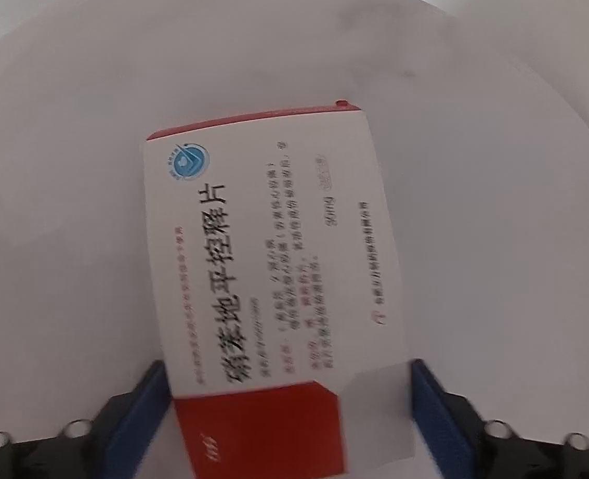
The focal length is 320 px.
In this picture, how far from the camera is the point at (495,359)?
13.8 centimeters
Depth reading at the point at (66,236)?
13.4 centimeters
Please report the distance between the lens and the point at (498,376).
13.6 centimeters
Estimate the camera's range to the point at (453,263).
14.5 centimeters
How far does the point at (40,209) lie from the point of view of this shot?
13.5 centimeters
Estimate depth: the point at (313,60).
15.6 centimeters
